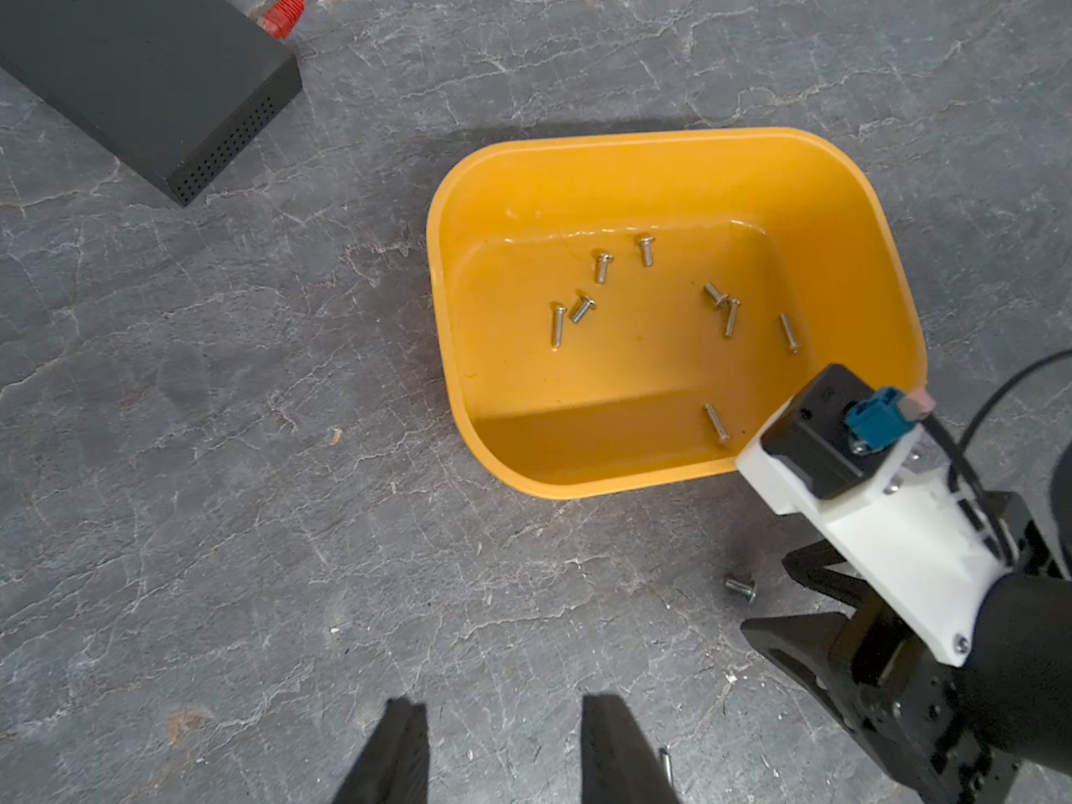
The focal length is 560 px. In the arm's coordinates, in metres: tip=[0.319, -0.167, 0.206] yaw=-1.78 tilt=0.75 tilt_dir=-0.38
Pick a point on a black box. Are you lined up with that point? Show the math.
Black box: at (84, 8)
Where the gripper would land if lowered vertically: (433, 635)
Gap right in the image ≈ -0.193 m
Gap up in the image ≈ 0.298 m
Image right, in the arm's axes = (cos(yaw), sin(yaw)) = (cos(-1.78), sin(-1.78)) = (-0.208, -0.978)
Image up, in the arm's axes = (-sin(yaw), cos(yaw)) = (0.978, -0.208)
Move = gap right × image right + gap up × image up = -0.193 × (-0.208, -0.978) + 0.298 × (0.978, -0.208) = (0.332, 0.127) m
Goal = tip + move = (0.319, -0.167) + (0.332, 0.127) = (0.651, -0.040) m
Length of the move = √(0.332² + 0.127²) = 0.355 m
Lined up (within 0.02 m)? 0.355 ≥ 0.02, so no
